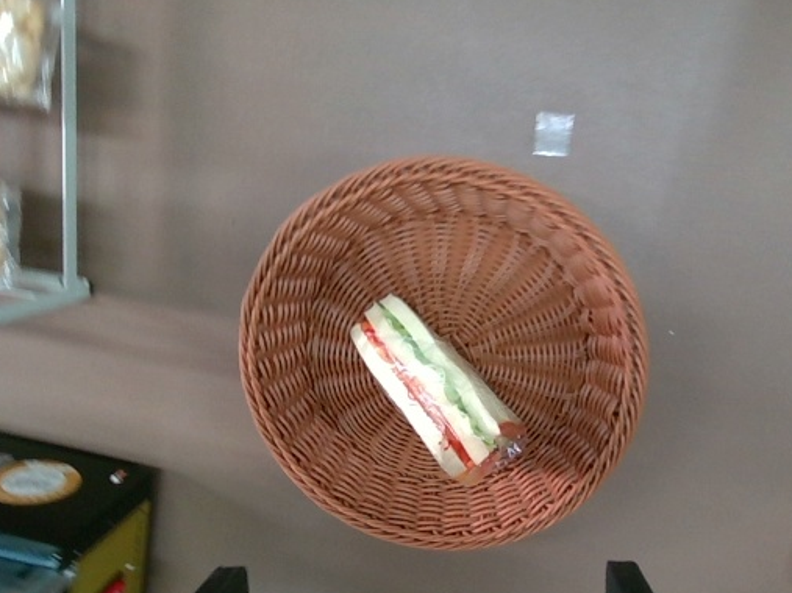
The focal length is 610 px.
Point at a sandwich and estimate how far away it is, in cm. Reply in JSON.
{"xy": [436, 387], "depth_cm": 40.5}
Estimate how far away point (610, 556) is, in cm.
53.1
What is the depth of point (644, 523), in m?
0.520
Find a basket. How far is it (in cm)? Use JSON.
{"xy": [589, 303], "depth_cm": 45.0}
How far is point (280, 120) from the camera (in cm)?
45.4
